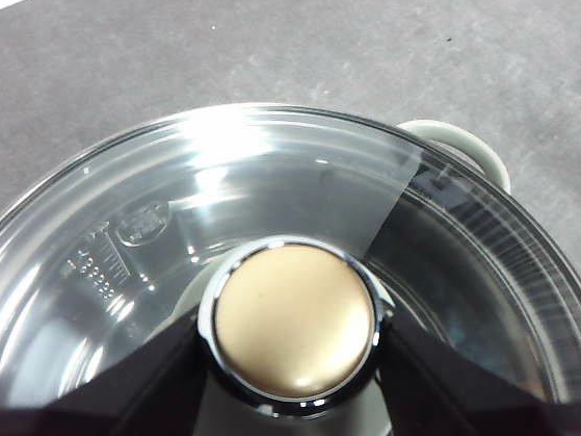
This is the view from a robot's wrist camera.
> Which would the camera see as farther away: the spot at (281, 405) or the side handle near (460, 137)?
The side handle near (460, 137).
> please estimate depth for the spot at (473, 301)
About 21.3 centimetres.
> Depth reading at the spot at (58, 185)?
About 19.7 centimetres.
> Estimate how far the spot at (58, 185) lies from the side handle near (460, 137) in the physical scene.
About 19.4 centimetres.
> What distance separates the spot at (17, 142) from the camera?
About 37.8 centimetres.
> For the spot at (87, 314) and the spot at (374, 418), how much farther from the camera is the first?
About 8.2 centimetres.
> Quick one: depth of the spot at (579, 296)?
About 18.6 centimetres.
